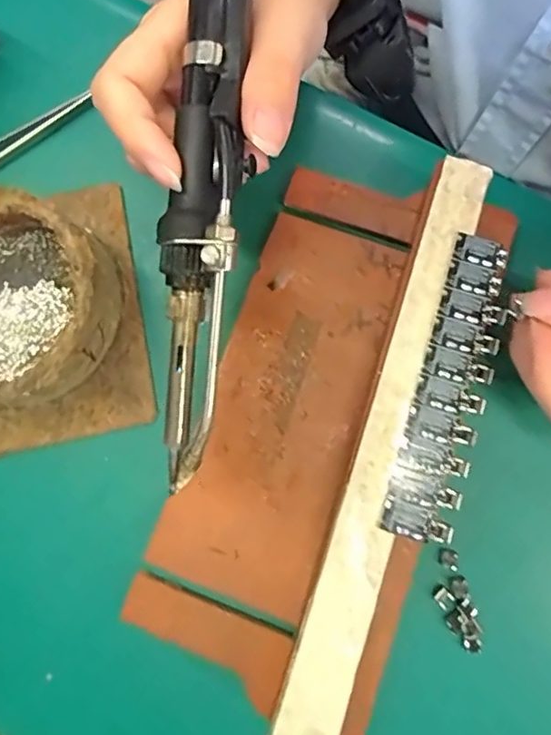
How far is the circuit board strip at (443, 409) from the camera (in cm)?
19.8
